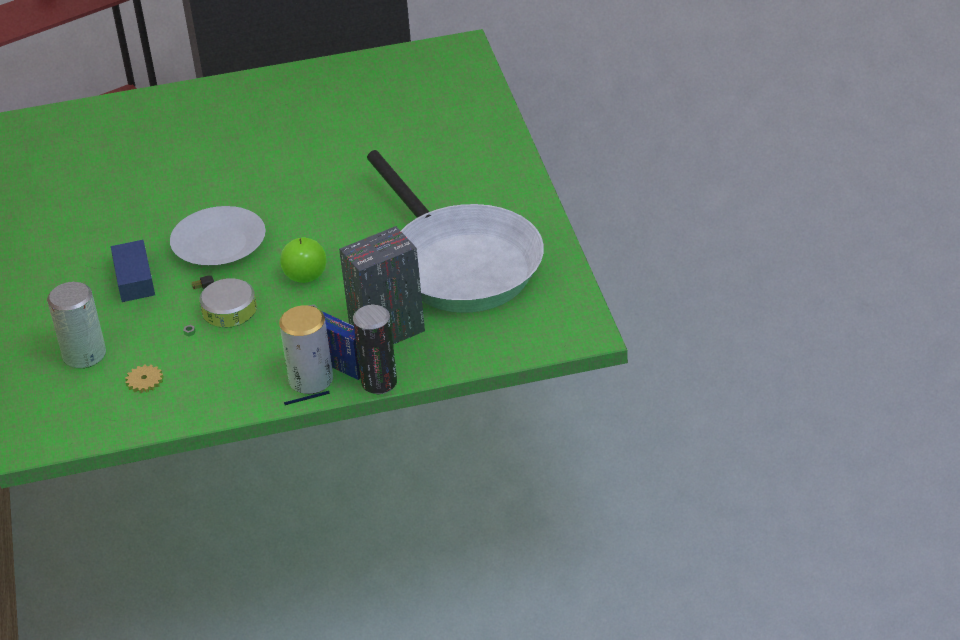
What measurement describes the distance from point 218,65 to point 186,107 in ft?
1.255

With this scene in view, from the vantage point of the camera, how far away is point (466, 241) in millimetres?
3017

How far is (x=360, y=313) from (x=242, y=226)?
460 mm

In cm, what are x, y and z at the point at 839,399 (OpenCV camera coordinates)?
(68.4, 15.1, 358.2)

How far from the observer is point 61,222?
3.123 m

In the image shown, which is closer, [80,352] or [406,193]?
[80,352]

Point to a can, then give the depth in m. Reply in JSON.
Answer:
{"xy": [76, 324], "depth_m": 2.780}

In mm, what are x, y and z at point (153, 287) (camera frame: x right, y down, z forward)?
(-512, -51, 2952)

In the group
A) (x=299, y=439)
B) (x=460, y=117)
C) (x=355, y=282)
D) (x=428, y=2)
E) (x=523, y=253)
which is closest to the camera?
(x=355, y=282)

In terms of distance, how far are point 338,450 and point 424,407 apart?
0.194 m

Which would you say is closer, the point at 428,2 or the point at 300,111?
the point at 300,111

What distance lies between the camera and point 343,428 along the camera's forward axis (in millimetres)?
3597

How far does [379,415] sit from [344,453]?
11.8 centimetres

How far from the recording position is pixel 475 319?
9.437 ft

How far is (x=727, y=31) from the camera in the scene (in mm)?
4586

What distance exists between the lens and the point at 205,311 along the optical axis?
2.885 metres

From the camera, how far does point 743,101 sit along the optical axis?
14.288ft

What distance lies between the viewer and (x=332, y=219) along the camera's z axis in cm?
308.8
